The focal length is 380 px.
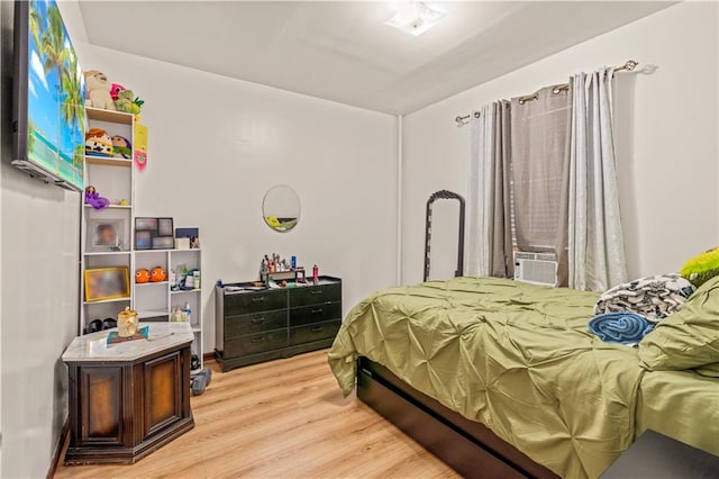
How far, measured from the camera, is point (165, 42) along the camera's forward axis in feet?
9.48

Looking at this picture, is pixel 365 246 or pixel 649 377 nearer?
pixel 649 377

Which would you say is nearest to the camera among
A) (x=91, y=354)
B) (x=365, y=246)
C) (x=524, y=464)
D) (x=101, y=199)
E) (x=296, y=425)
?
(x=524, y=464)

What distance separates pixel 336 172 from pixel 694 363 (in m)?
3.57

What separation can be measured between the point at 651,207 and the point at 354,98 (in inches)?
114

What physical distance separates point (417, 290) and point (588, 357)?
1374mm

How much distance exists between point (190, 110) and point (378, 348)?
2638 millimetres

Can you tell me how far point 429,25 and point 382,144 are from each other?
218 centimetres

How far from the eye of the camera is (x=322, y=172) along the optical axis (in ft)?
13.8

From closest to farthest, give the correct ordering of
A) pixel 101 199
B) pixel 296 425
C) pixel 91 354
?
pixel 91 354
pixel 296 425
pixel 101 199

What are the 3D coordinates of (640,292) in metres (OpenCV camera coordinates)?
(1.26, 0.24, 1.69)

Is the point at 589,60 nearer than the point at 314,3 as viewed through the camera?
No

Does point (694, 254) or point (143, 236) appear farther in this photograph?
point (143, 236)

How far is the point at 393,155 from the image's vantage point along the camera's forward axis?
480 centimetres

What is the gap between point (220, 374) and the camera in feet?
10.4

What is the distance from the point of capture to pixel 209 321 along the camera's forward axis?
11.6 feet

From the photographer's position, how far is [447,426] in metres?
1.97

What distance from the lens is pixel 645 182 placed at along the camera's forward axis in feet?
8.65

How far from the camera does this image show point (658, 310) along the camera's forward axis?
5.27ft

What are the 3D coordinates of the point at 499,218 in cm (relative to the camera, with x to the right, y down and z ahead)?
(126, -19, 342)

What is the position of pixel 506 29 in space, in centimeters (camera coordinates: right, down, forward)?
(105, -150, 270)

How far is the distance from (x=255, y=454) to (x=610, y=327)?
1.86 m

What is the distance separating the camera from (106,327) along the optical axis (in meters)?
2.74
